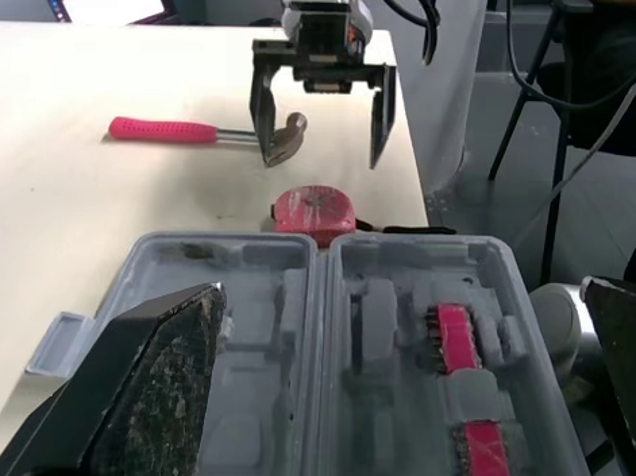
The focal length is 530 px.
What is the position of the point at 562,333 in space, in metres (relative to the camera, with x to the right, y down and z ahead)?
(0.177, 0.069, 0.372)

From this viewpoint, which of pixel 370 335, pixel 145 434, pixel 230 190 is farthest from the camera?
pixel 230 190

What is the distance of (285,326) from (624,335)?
22.4 centimetres

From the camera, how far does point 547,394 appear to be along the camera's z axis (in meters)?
0.256

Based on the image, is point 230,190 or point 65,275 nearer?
point 65,275

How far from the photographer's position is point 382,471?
0.235 metres

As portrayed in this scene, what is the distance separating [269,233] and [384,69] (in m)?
0.139

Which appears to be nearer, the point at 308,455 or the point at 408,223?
the point at 308,455

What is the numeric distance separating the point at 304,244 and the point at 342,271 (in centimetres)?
3.1

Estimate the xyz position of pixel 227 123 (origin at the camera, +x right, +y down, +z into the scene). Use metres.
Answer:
(-0.083, -0.108, 0.512)

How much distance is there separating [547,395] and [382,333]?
9.0 cm

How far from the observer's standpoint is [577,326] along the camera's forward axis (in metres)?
0.360

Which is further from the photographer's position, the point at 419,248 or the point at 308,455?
the point at 419,248

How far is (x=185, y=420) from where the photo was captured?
0.268ft

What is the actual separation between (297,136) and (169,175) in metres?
0.115

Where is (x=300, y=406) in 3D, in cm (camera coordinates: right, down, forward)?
(-0.8, 8.0, 25.3)

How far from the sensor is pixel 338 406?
25.9cm

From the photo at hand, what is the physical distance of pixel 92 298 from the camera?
33.2cm

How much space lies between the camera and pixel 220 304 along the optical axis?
0.105 meters

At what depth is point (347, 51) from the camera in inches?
13.92

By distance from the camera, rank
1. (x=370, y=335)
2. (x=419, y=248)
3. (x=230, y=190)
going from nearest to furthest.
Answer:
(x=370, y=335) → (x=419, y=248) → (x=230, y=190)

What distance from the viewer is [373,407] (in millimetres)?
259

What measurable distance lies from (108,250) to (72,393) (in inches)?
12.82
